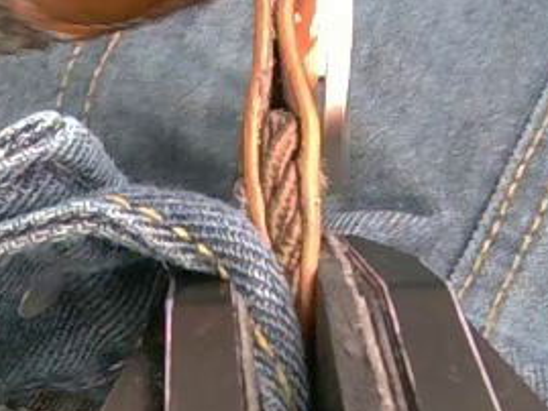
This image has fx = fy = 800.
1. For this image, is the camera closer to the surface at (182, 196) or not, when compared with the surface at (542, 265)?
Yes
2. Nearer to camera: the surface at (504, 49), or the surface at (432, 285)?
The surface at (432, 285)
3. What's the distance from my viewpoint to the surface at (145, 55)? Don't use digits.
One hundred sixty-three millimetres
